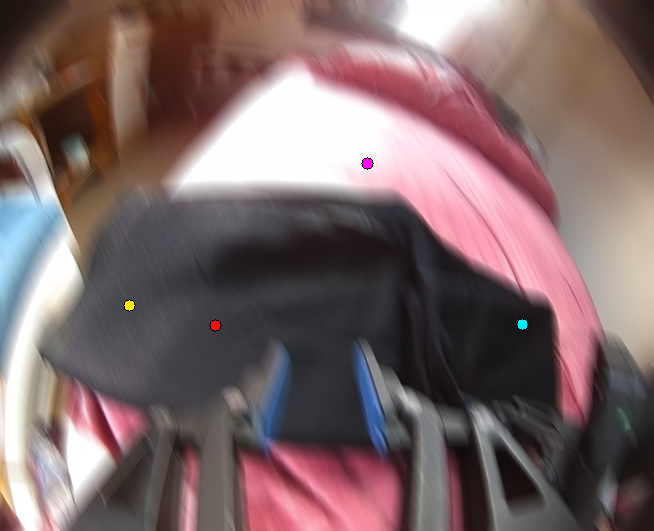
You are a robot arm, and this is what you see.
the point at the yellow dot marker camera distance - 150 mm
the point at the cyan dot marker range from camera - 223 mm
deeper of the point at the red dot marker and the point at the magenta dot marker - the point at the magenta dot marker
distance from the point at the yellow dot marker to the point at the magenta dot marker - 377 mm
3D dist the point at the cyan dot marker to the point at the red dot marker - 318 mm
